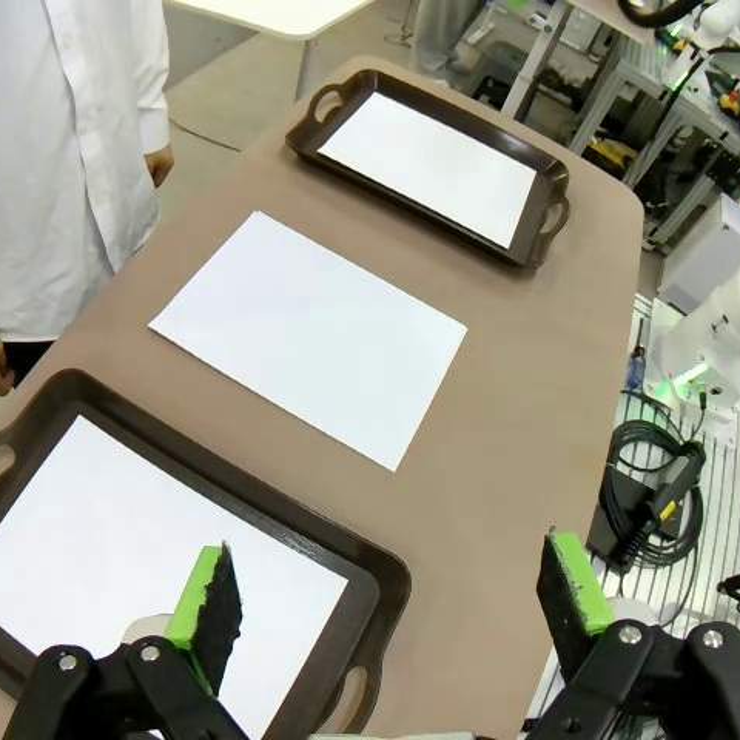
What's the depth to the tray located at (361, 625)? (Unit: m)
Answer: 0.466 m
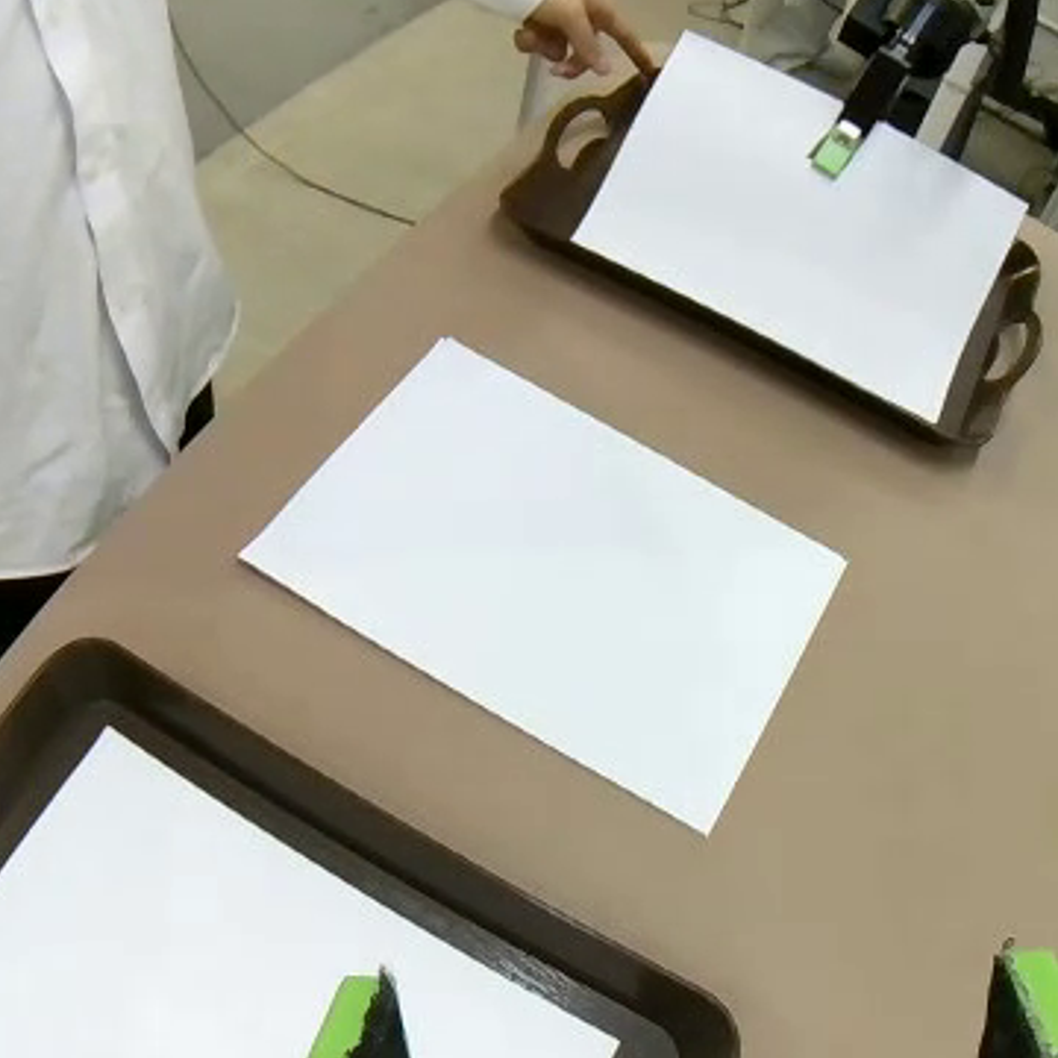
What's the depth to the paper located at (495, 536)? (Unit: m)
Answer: 0.606 m
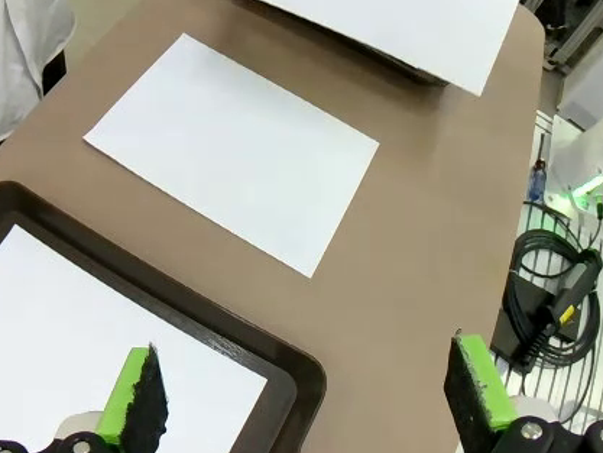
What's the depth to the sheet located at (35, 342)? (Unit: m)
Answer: 0.444 m
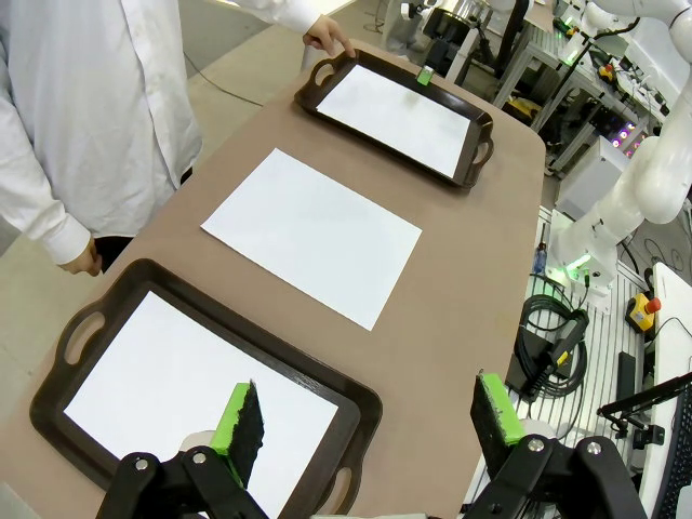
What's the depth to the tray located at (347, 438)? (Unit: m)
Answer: 0.466 m
